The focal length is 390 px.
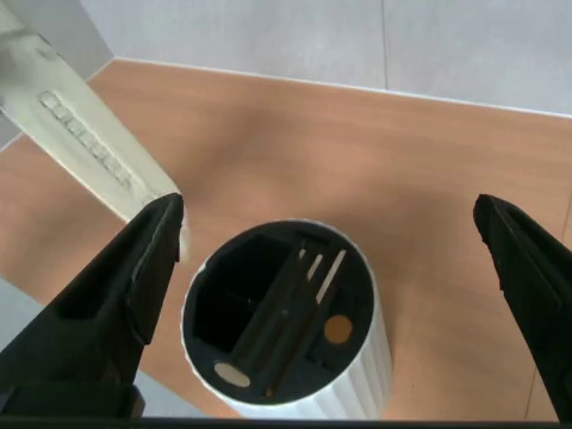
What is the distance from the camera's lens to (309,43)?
0.716 meters

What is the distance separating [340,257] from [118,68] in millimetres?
990

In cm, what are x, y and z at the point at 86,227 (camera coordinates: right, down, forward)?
(-36.2, 2.3, 72.0)

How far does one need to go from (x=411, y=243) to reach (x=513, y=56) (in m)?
0.310

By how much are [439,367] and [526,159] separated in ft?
1.125

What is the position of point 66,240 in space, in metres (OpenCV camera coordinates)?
(-0.392, 0.046, 0.708)

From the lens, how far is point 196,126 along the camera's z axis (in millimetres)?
850

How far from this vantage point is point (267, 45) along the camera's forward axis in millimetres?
772

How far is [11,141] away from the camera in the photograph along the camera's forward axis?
3.073 ft

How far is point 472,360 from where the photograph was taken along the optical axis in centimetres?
42.1

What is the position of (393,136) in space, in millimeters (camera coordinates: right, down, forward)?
(189, -136, 673)

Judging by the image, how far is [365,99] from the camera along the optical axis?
728mm

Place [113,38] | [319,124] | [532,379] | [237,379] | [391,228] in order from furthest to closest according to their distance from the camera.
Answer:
1. [113,38]
2. [319,124]
3. [391,228]
4. [532,379]
5. [237,379]

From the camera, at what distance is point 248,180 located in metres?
0.702

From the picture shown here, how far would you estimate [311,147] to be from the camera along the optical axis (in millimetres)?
719

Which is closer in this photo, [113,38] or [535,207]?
[535,207]

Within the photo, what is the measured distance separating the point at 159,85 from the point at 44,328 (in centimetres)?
100.3

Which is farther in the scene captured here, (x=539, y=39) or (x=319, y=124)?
(x=319, y=124)

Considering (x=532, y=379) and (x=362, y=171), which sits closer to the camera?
(x=532, y=379)

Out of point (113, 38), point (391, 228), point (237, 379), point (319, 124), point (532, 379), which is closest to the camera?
point (237, 379)

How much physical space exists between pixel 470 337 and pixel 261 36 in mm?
643

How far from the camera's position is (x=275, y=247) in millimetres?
327

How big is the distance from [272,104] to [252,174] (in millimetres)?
190
